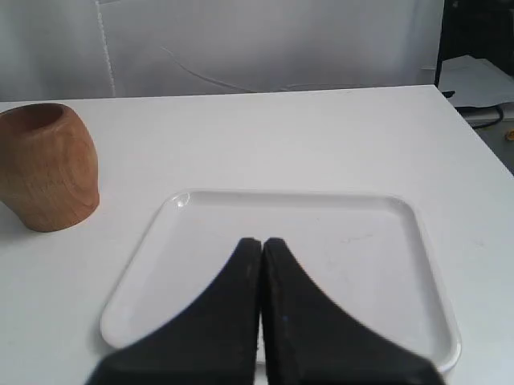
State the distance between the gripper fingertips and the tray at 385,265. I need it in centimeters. 26.5 centimetres
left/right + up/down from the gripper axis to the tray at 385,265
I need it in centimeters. right by 11.6 centimetres and down by 12.5 centimetres
